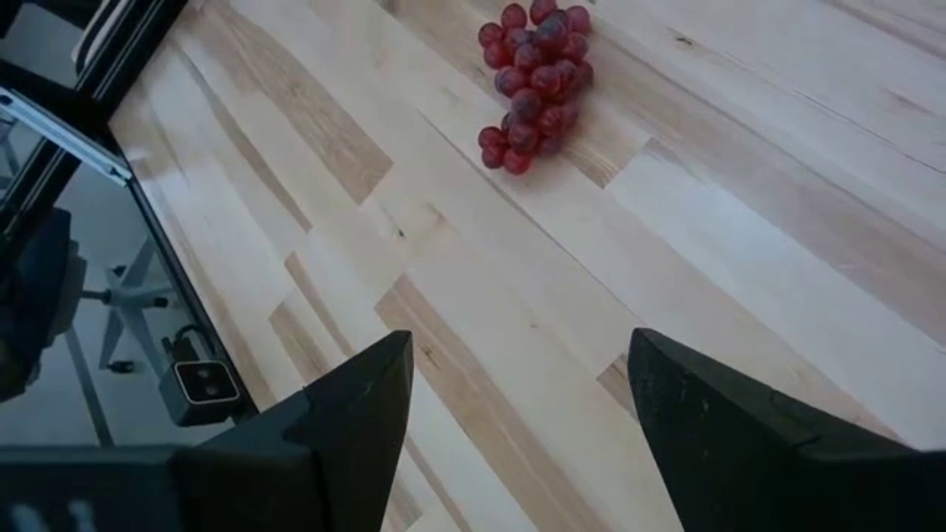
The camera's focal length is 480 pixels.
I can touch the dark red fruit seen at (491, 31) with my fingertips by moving 0.3 cm to the left, 9.3 cm up and 26.9 cm forward.
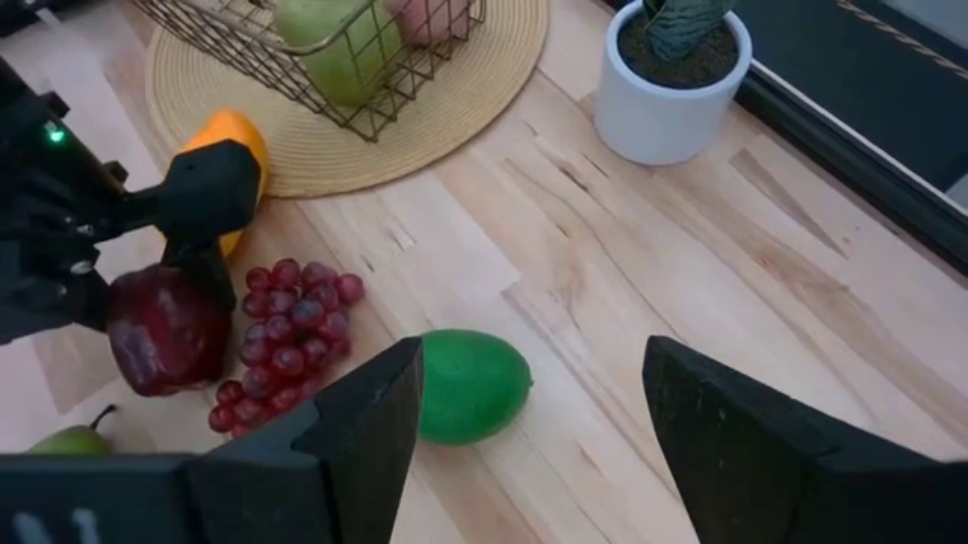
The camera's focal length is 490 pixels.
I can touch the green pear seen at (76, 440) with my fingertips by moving 26.2 cm to the left, 14.2 cm down and 14.5 cm forward.
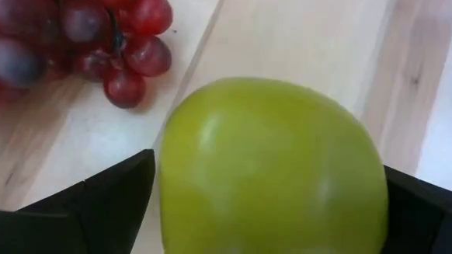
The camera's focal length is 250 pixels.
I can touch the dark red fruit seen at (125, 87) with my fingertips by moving 5.0 cm to the left, 3.1 cm up and 0.8 cm forward.
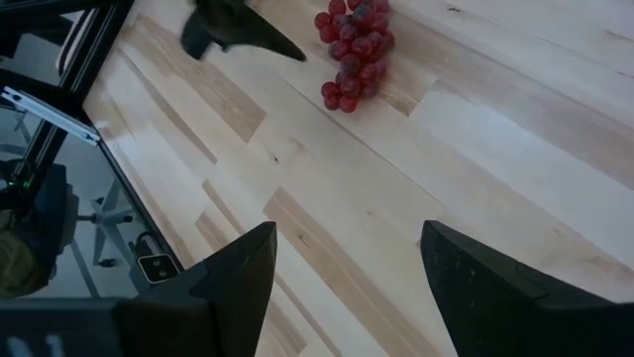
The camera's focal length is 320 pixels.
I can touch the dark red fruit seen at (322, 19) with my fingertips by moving 1.1 cm to the left, 9.5 cm up and 26.8 cm forward.
